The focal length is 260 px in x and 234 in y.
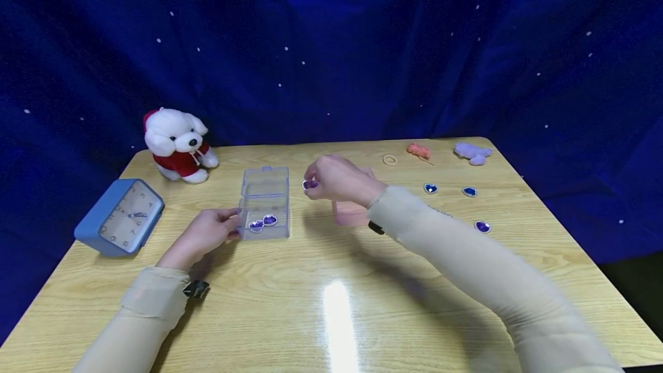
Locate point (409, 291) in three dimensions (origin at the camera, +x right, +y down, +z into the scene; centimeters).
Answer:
(14.0, 19.8, 44.4)

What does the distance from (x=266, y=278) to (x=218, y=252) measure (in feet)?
0.366

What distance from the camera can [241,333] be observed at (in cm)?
40.2

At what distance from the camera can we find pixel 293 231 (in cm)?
53.5

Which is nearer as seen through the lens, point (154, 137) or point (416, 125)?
point (154, 137)

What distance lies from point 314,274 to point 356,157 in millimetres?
355

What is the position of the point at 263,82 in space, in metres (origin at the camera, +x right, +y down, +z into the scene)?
(-0.137, -0.248, 0.552)

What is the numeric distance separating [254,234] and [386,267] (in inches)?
10.46

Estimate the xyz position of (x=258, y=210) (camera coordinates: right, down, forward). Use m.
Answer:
(-0.153, 0.057, 0.571)

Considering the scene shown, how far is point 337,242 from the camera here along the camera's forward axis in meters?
0.512

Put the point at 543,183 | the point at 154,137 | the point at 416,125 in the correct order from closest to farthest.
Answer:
1. the point at 154,137
2. the point at 543,183
3. the point at 416,125

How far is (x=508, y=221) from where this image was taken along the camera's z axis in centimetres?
54.4

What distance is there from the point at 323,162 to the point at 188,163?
0.370 m

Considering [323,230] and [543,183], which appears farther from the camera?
[543,183]

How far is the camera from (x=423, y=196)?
1.952 feet

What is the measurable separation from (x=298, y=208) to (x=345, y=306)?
0.243 metres

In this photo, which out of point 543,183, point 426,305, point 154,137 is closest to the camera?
point 426,305

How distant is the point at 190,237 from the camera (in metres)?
0.395

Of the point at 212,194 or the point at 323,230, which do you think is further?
the point at 212,194

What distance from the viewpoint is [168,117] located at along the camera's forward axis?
517 mm

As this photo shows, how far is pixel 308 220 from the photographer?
1.808ft

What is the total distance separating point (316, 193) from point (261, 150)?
1.210ft

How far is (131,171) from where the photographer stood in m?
0.646
